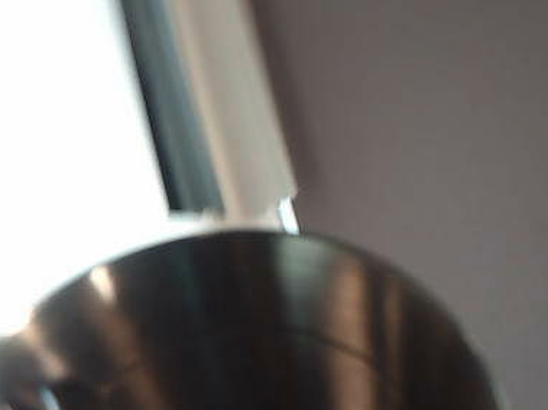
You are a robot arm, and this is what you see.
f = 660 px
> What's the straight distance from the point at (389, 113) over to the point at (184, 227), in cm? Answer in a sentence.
The direct distance between the point at (389, 113) and the point at (184, 227) works out to 18.8 cm.
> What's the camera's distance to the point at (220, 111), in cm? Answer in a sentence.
The z-distance from the camera to the point at (220, 111) is 60.2 cm.
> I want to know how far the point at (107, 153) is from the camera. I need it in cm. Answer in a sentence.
From the lens, the point at (107, 153) is about 49.0 cm away.
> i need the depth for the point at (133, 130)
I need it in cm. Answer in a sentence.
From where the picture was taken, the point at (133, 130) is about 51.8 cm away.
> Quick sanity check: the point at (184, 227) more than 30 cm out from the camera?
Yes.
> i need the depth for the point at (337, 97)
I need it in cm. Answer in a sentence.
Judging by eye, the point at (337, 97) is 56.5 cm from the camera.
